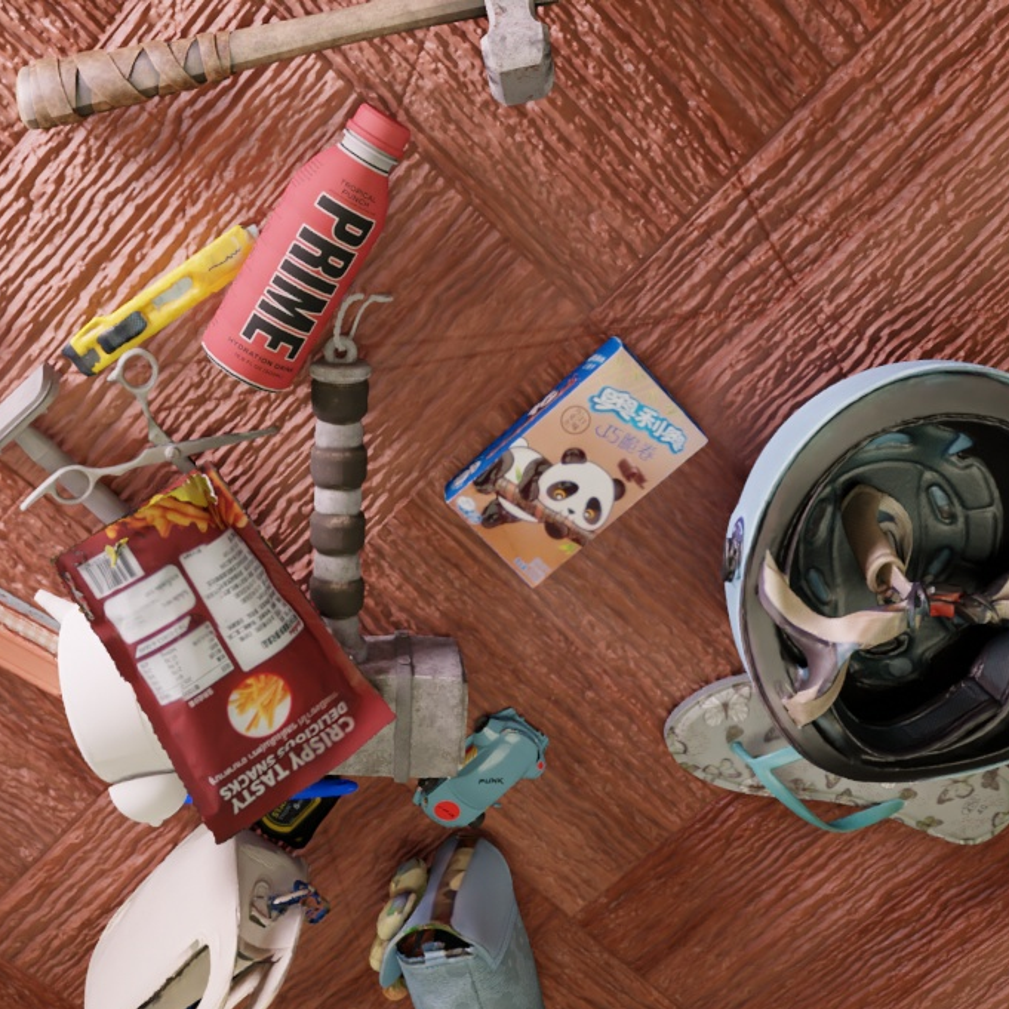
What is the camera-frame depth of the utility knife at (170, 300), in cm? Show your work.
Opposite edges: (71, 362), (256, 236)
Actual size across the view ≈ 14.1 cm
Size in pixels = √((256 - 71)² + (362 - 236)²) = 224 px
Focal length ≈ 1360 px
Depth = focal length · actual size / size in pixels = 1360 · 14.1 / 224 = 85.6 cm
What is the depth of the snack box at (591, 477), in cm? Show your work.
Opposite edges: (485, 541), (661, 387)
Actual size across the view ≈ 15.3 cm
Size in pixels = √((661 - 485)² + (541 - 387)²) = 234 px
Depth = focal length · actual size / size in pixels = 1360 · 15.3 / 234 = 88.9 cm
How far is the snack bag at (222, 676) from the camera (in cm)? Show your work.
Opposite edges: (133, 514), (312, 783)
Actual size across the view ≈ 19.9 cm
Size in pixels = √((312 - 133)² + (783 - 514)²) = 323 px
Depth = focal length · actual size / size in pixels = 1360 · 19.9 / 323 = 83.8 cm
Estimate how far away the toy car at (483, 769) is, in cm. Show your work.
Opposite edges: (435, 823), (533, 726)
Actual size across the view ≈ 10.0 cm
Size in pixels = √((533 - 435)² + (823 - 726)²) = 138 px
Depth = focal length · actual size / size in pixels = 1360 · 10.0 / 138 = 98.6 cm
